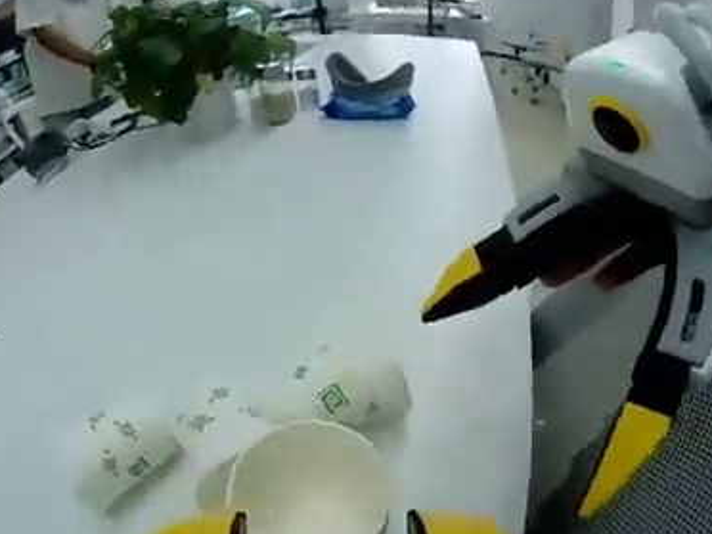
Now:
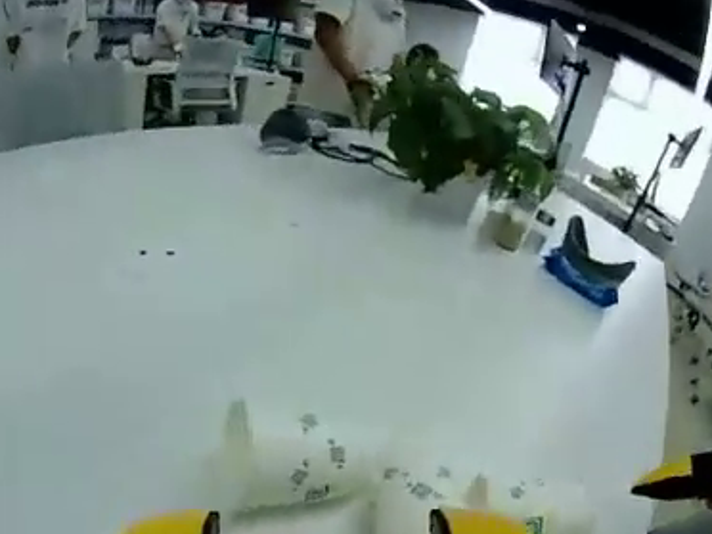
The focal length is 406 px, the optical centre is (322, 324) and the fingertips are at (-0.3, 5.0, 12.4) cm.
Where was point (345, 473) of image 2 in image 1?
[147, 440]
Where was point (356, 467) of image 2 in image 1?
[157, 431]
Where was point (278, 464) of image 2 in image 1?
[90, 463]
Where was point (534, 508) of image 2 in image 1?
[323, 379]
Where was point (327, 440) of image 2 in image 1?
[114, 423]
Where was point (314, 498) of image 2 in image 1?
[141, 472]
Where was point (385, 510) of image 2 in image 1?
[186, 453]
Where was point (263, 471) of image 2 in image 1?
[82, 475]
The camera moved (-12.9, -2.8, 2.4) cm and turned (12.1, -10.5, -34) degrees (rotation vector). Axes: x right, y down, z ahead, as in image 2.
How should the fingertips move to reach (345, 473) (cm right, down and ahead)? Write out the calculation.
Same point in image 1: (147, 440)
Lens distortion: too large to triangulate
Depth ≈ 23.5 cm
Right of the camera ≈ 1.4 cm
Down from the camera ≈ 9.1 cm
Offset = (right, down, depth) − fingertips = (1.4, 9.1, 23.5) − (-0.3, 5.0, 12.4) = (1.7, 4.1, 11.1) cm
Between the fingers? no
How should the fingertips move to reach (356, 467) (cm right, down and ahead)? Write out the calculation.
Same point in image 1: (157, 431)
Lens distortion: too large to triangulate
Depth ≈ 23.9 cm
Right of the camera ≈ 2.1 cm
Down from the camera ≈ 8.9 cm
Offset = (right, down, depth) − fingertips = (2.1, 8.9, 23.9) − (-0.3, 5.0, 12.4) = (2.4, 3.9, 11.5) cm
Between the fingers? no
